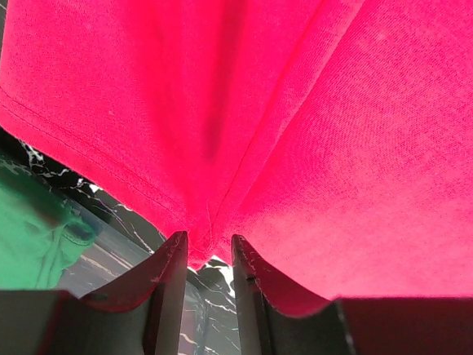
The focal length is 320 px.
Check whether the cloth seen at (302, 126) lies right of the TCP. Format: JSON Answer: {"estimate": true}
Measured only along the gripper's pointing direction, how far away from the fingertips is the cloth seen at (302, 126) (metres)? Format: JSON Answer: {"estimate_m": 0.03}
